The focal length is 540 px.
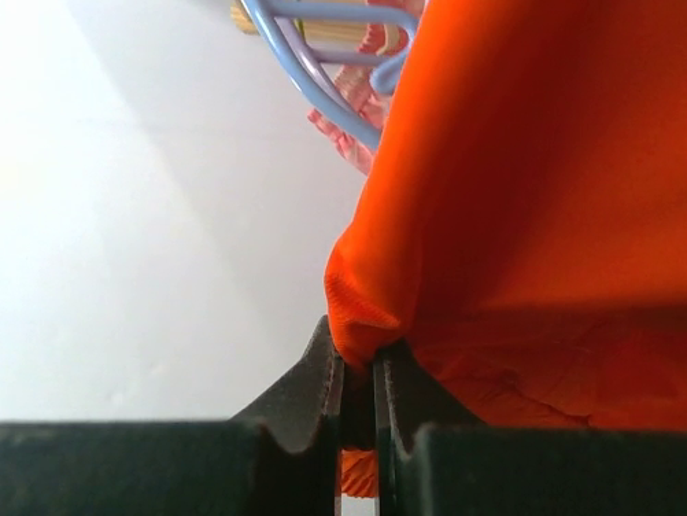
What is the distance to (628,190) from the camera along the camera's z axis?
15.2cm

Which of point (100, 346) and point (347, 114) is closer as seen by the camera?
point (347, 114)

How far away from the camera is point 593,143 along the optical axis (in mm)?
149

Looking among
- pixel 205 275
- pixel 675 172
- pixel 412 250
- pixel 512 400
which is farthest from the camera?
pixel 205 275

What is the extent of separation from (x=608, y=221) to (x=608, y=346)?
4.7 cm

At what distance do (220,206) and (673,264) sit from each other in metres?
0.61

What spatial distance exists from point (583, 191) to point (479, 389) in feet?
0.23

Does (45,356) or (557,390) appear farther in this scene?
(45,356)

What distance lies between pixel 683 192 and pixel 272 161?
1.917 ft

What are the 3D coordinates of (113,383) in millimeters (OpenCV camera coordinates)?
(-302, 165, 718)

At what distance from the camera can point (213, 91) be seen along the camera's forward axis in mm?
701

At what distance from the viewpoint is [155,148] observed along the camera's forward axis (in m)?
0.71

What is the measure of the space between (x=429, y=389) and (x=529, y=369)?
0.09 meters

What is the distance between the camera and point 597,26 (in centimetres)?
13.2

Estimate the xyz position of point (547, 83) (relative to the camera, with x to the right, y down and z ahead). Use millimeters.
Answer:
(53, -45, 137)

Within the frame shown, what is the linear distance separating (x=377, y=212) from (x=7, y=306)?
2.525 ft

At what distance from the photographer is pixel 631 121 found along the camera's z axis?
5.71 inches

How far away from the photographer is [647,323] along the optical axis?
0.17 metres

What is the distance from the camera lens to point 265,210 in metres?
0.70

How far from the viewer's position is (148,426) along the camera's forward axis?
0.04 meters

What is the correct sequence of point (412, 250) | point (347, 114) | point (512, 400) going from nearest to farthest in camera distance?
1. point (412, 250)
2. point (512, 400)
3. point (347, 114)

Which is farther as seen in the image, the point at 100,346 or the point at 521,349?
the point at 100,346

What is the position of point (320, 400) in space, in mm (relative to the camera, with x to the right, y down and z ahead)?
(-4, 23, 88)
